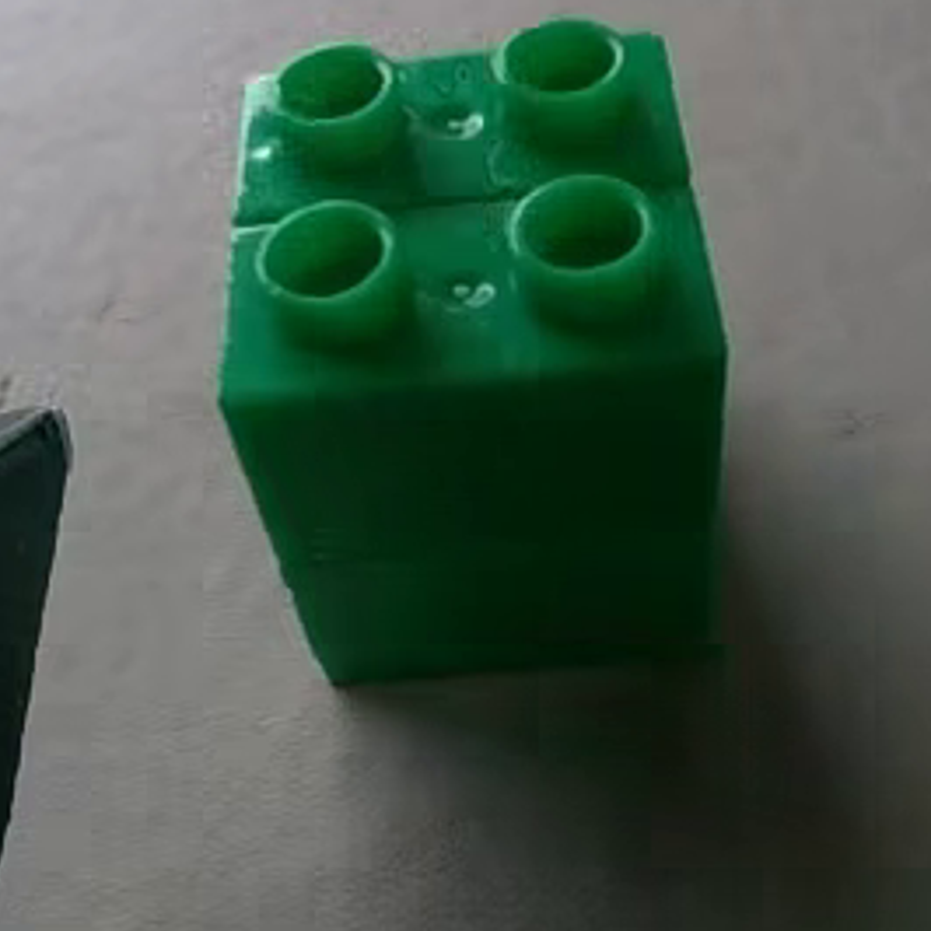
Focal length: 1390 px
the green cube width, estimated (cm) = 3
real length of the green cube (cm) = 5
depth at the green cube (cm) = 9
